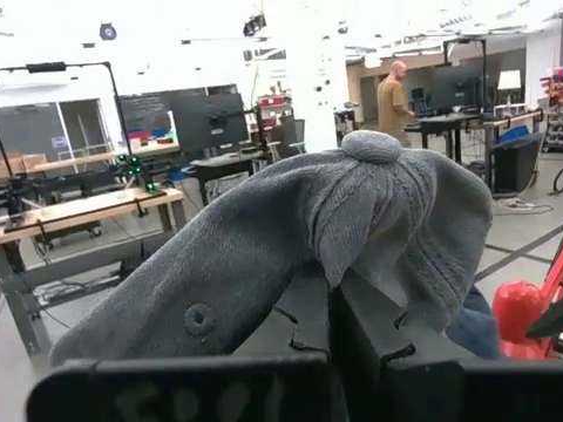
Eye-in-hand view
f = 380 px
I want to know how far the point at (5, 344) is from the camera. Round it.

107 inches

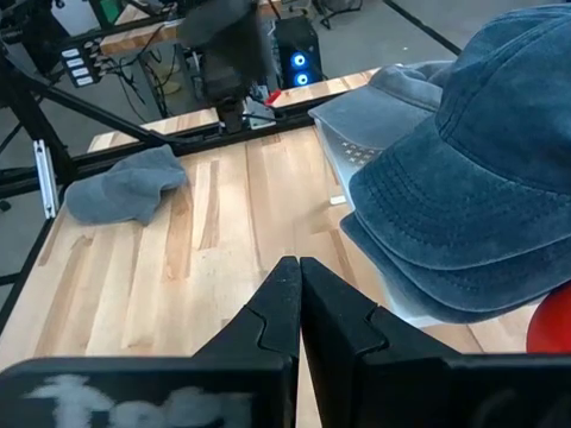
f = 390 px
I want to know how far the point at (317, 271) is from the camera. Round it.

4 inches

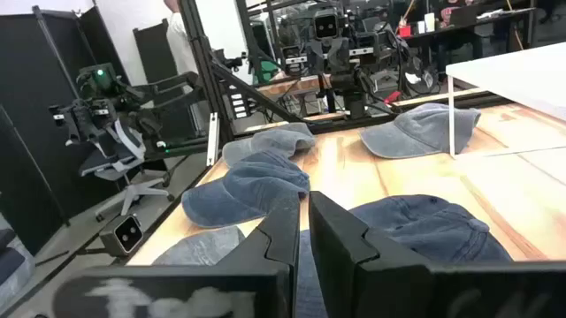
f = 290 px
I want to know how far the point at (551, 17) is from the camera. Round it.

164 inches

